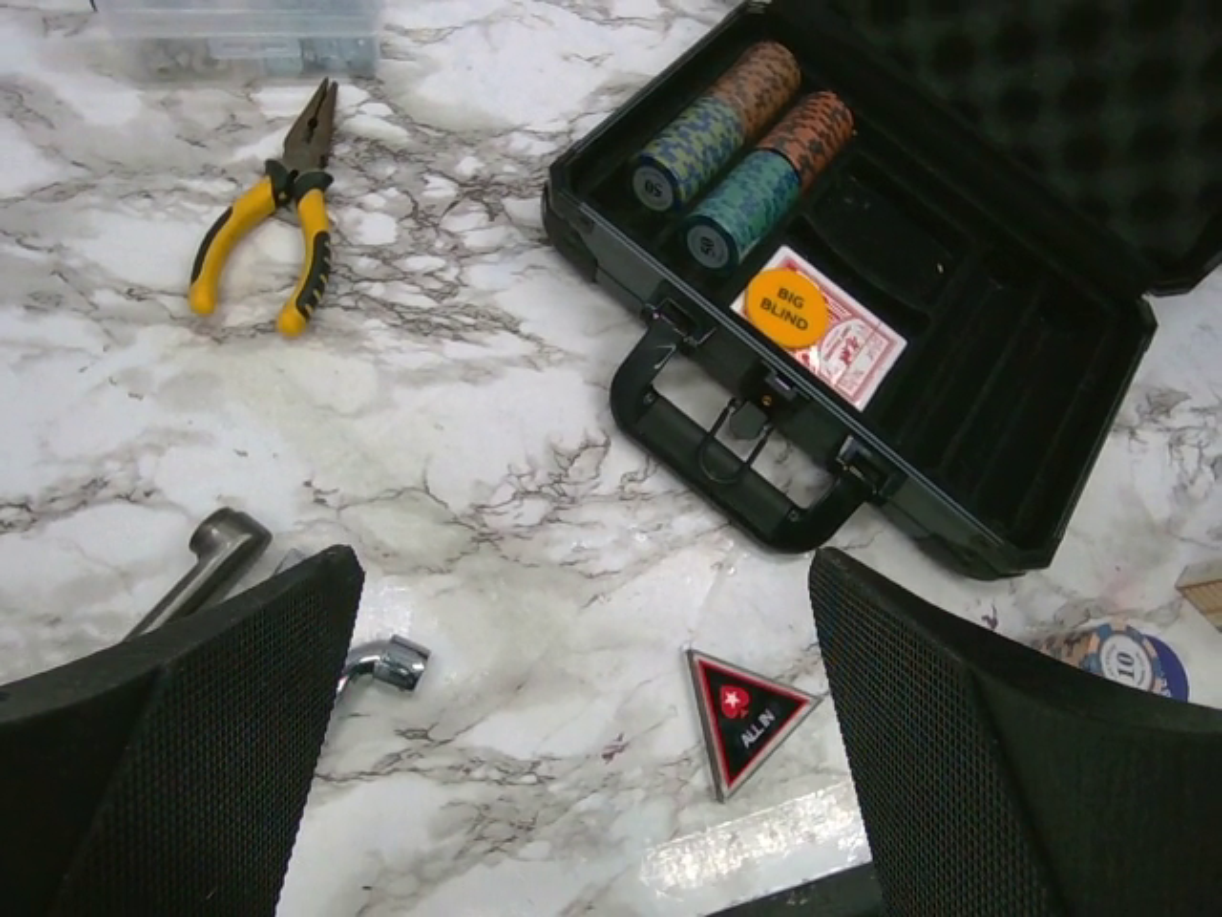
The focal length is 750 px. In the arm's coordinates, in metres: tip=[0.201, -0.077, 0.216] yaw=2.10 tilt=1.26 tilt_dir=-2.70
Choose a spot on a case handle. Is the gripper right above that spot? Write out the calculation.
Case handle: at (684, 447)
Where the gripper would land: (490, 675)
Gap right in the picture ≈ 0.089 m
Gap up in the picture ≈ 0.110 m
Picture right, in the arm's axes = (cos(yaw), sin(yaw)) = (cos(2.10), sin(2.10)) = (-0.505, 0.863)
Picture up, in the arm's axes = (-sin(yaw), cos(yaw)) = (-0.863, -0.505)
Move = gap right · picture right + gap up · picture up = 0.089 · (-0.505, 0.863) + 0.110 · (-0.863, -0.505) = (-0.140, 0.021) m
New position = tip + move = (0.201, -0.077) + (-0.140, 0.021) = (0.061, -0.056) m
Distance to move = √((-0.140)² + 0.021²) = 0.142 m
Lined up (within 0.02 m)? 0.142 ≥ 0.02, so no
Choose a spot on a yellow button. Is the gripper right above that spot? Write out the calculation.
Yellow button: at (787, 306)
Where the gripper would land: (490, 675)
Gap right in the picture ≈ 0.147 m
Gap up in the picture ≈ 0.193 m
Picture right, in the arm's axes = (cos(yaw), sin(yaw)) = (cos(2.10), sin(2.10)) = (-0.505, 0.863)
Picture up, in the arm's axes = (-sin(yaw), cos(yaw)) = (-0.863, -0.505)
Move = gap right · picture right + gap up · picture up = 0.147 · (-0.505, 0.863) + 0.193 · (-0.863, -0.505) = (-0.241, 0.029) m
New position = tip + move = (0.201, -0.077) + (-0.241, 0.029) = (-0.040, -0.048) m
Distance to move = √((-0.241)² + 0.029²) = 0.243 m
Lined up (within 0.02 m)? 0.243 ≥ 0.02, so no
